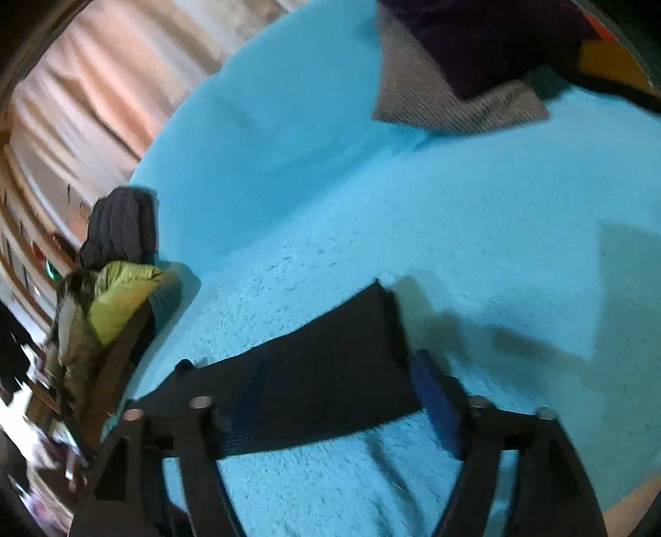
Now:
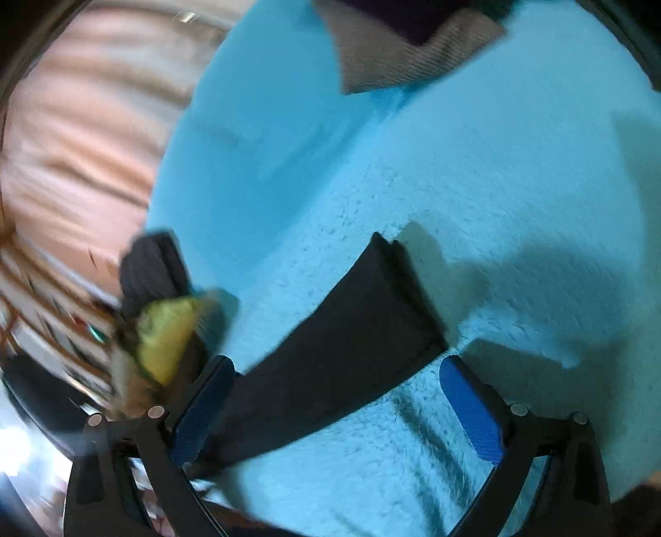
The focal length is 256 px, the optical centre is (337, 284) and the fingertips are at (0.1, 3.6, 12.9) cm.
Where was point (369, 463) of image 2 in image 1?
[331, 490]
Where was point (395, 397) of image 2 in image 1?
[367, 438]
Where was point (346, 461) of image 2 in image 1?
[306, 483]
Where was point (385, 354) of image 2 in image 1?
[364, 396]
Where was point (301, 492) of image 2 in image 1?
[253, 502]
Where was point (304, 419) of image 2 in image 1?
[265, 434]
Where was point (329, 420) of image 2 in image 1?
[293, 442]
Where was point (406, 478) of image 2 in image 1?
[366, 508]
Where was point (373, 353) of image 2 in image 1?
[352, 391]
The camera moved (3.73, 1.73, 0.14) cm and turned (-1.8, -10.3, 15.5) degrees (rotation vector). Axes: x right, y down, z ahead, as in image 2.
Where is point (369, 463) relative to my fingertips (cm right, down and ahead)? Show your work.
Same point in image 1: (331, 490)
Lens distortion: too large to triangulate
Depth by eye: about 13.5 cm
Right of the camera: about 2.1 cm
Down from the camera: about 11.6 cm
Offset = (right, down, depth) - fingertips = (2.1, 11.6, 13.5) - (0.1, 3.6, 12.9) = (2.0, 8.0, 0.6) cm
Is that point where the fingertips would close? no
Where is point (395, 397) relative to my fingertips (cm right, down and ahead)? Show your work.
Same point in image 1: (367, 438)
Lens distortion: too large to triangulate
Depth by eye: about 14.9 cm
Right of the camera: about 3.7 cm
Down from the camera: about 7.2 cm
Offset = (right, down, depth) - fingertips = (3.7, 7.2, 14.9) - (0.1, 3.6, 12.9) = (3.6, 3.6, 2.0) cm
Is that point where the fingertips would close? no
